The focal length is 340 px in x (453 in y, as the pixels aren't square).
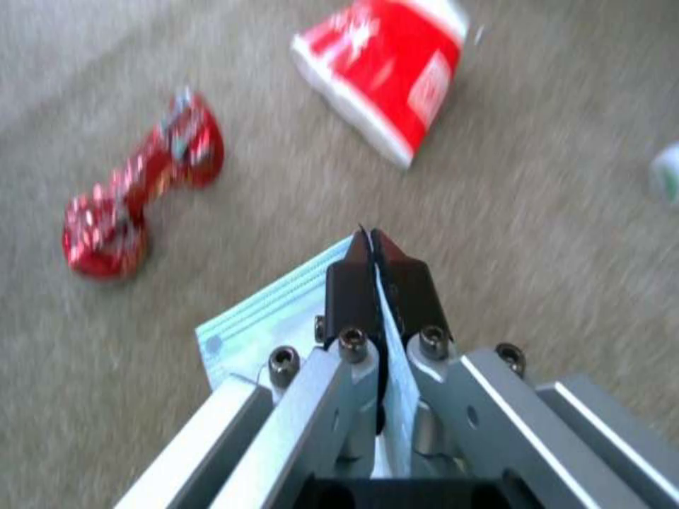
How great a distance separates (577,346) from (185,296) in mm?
254

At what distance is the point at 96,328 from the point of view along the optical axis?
22.4cm

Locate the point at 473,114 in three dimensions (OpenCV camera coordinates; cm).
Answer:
(11.8, -9.1, 29.5)

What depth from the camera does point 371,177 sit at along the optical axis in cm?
26.9

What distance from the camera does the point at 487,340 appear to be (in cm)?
20.9

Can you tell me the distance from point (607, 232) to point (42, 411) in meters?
0.382

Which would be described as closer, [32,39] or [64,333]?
[64,333]

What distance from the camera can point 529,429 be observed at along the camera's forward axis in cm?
6.3

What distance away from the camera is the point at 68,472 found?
187 millimetres

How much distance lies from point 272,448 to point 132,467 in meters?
0.174

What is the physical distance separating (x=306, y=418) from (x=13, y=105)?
0.429 meters

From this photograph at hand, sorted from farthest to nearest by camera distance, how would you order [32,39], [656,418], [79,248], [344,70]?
[32,39], [344,70], [79,248], [656,418]

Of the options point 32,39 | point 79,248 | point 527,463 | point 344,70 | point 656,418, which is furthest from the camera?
point 32,39

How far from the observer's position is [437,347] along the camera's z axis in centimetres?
9.1

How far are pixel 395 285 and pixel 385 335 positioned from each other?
15 mm

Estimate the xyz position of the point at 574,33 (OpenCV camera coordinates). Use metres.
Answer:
(0.241, -0.168, 0.339)

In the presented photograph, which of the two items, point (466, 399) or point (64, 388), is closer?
point (466, 399)

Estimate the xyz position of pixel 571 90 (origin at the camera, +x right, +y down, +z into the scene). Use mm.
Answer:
(212, -110, 302)

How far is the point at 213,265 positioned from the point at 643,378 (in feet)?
0.908

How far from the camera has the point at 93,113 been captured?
320mm

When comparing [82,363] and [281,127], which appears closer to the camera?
[82,363]

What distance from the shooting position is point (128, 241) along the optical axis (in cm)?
23.2

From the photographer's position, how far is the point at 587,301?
0.216m
